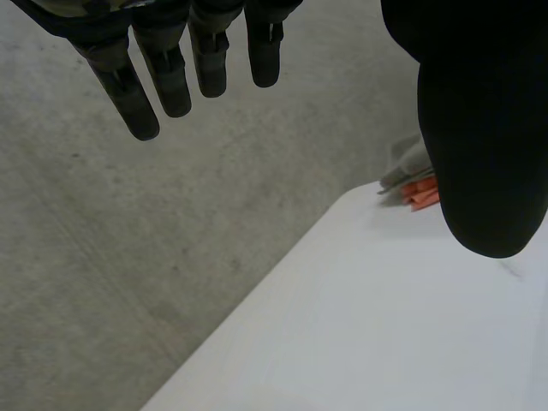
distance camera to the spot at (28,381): 49.9 cm
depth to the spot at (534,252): 38.0 cm
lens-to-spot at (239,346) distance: 56.9 cm
